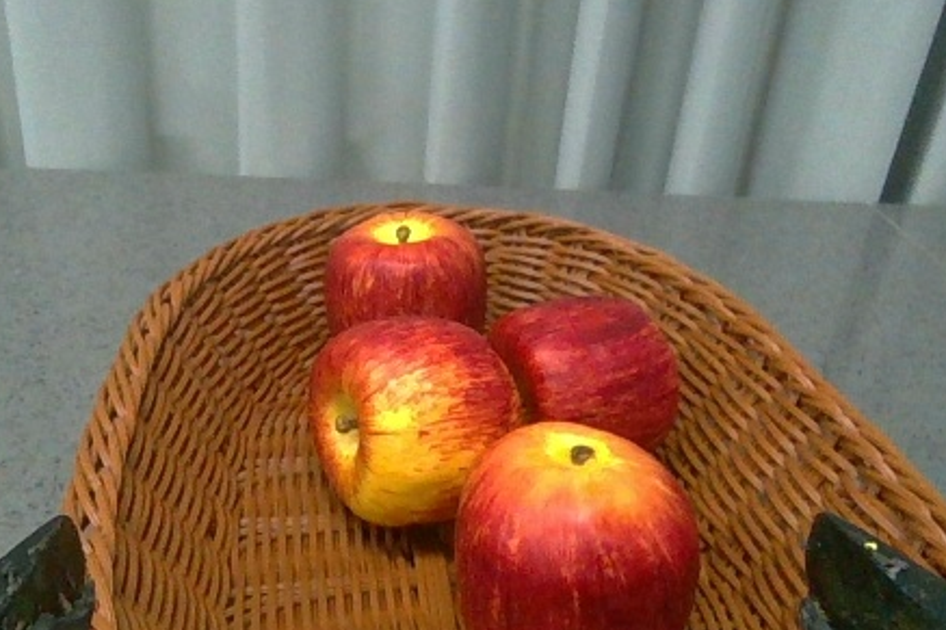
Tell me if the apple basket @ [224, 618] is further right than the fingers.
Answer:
no
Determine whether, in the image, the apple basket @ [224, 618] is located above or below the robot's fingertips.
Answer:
below
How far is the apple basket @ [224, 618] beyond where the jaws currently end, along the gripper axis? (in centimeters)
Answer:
10.7
